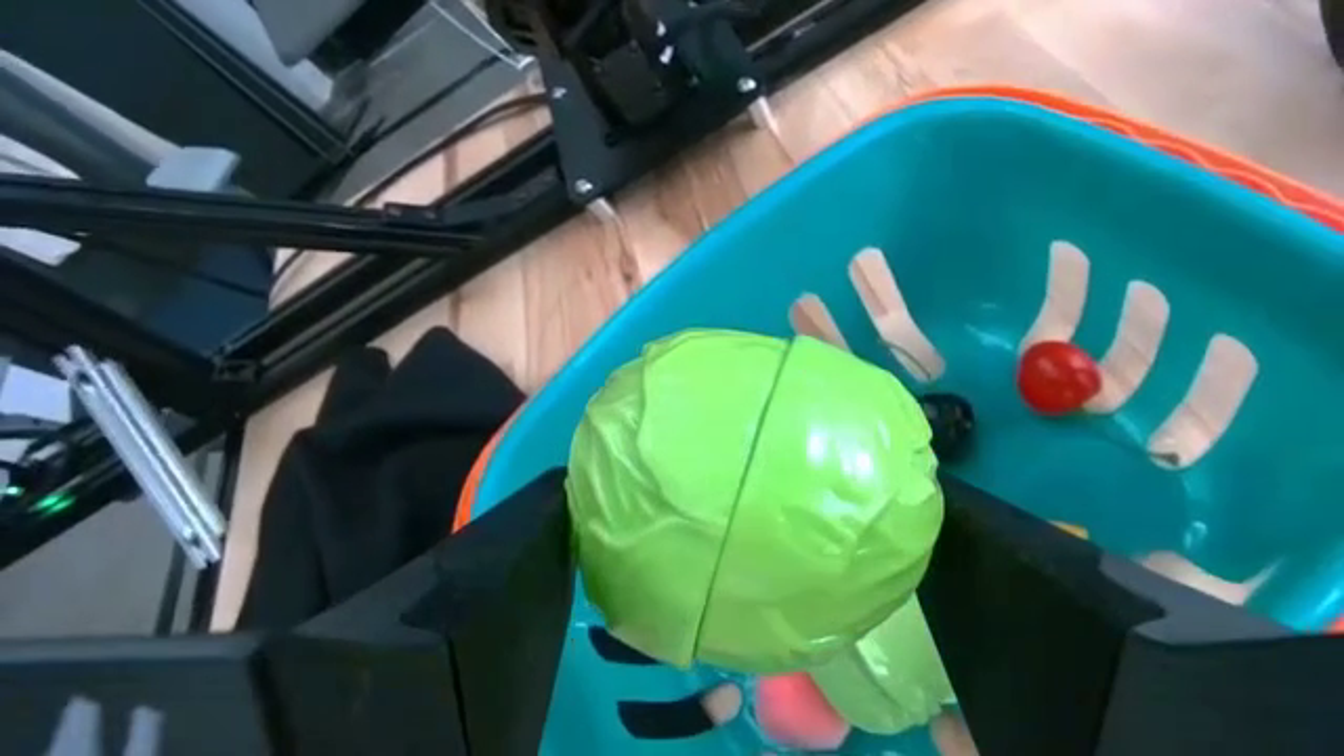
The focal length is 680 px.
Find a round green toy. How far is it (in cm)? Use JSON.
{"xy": [752, 484], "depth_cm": 8.0}
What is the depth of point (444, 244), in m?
0.414
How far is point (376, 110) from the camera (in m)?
2.828
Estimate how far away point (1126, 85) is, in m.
0.289
